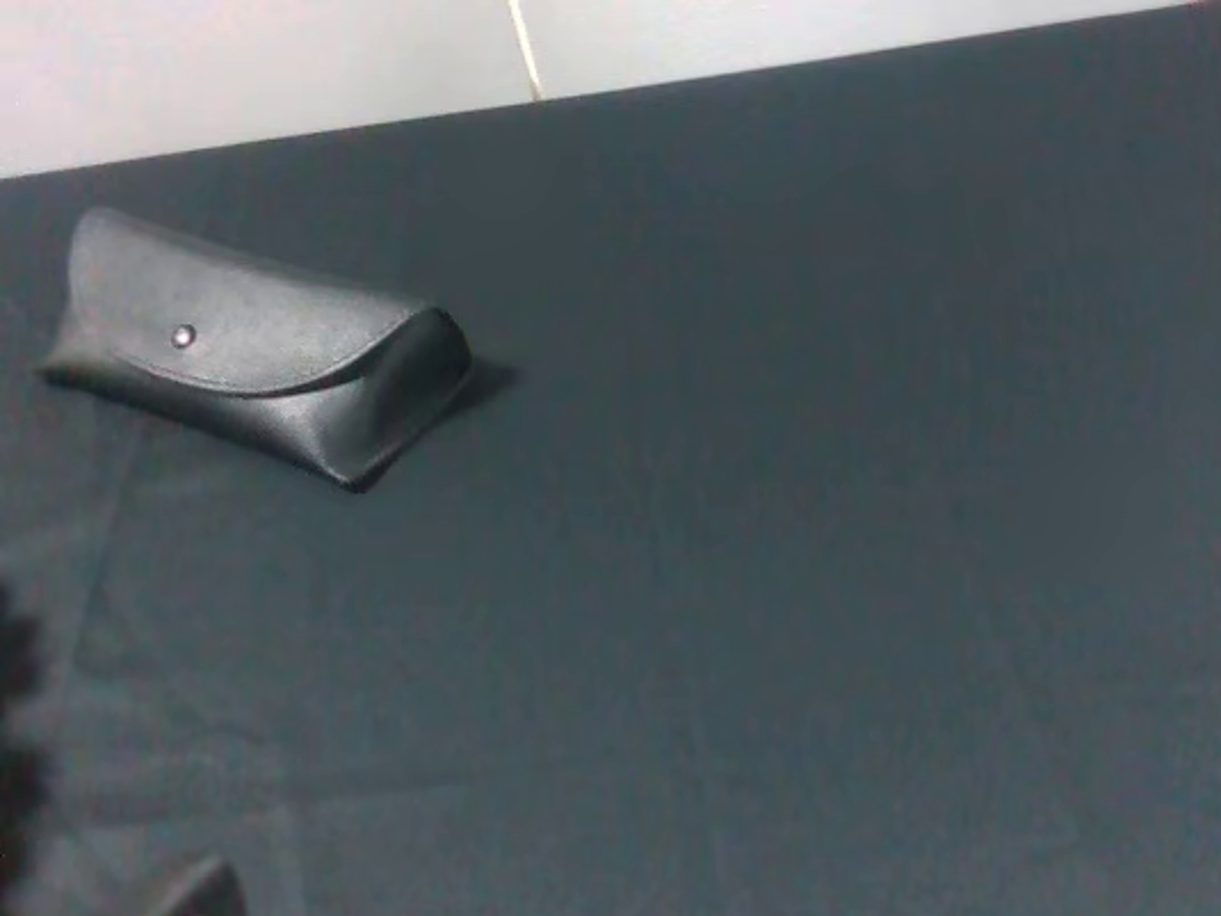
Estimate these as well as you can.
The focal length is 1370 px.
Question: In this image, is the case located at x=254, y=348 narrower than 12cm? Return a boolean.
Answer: True

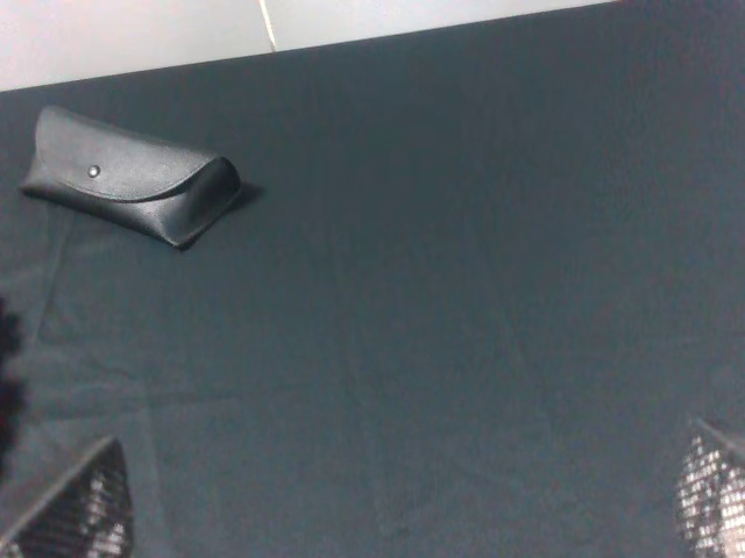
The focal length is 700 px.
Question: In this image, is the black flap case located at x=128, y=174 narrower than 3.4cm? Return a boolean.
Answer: False

